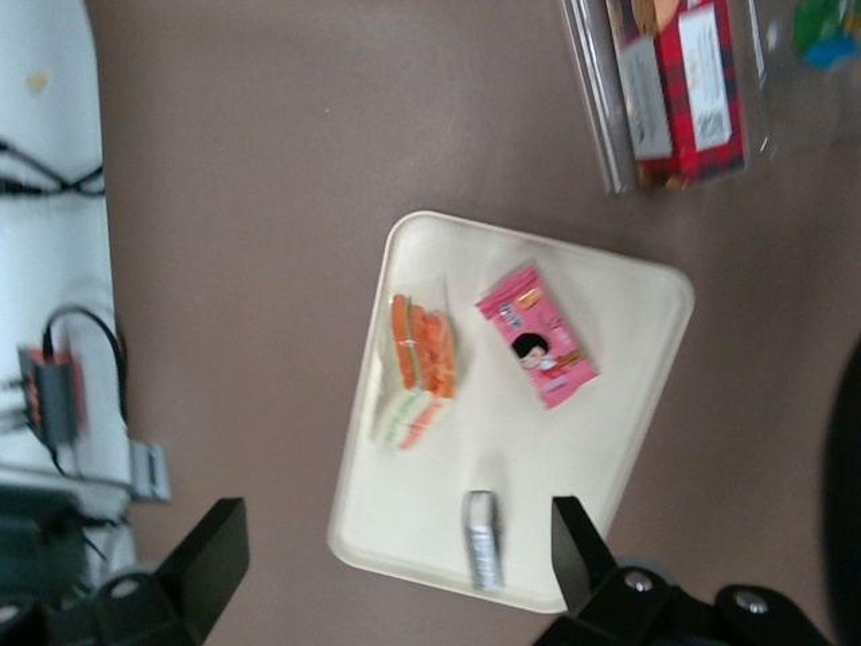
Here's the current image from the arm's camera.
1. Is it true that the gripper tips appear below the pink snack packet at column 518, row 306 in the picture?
yes
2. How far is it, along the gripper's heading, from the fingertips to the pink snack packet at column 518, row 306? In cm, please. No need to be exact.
28
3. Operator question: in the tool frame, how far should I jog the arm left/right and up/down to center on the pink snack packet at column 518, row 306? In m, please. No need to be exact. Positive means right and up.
0.08, 0.03
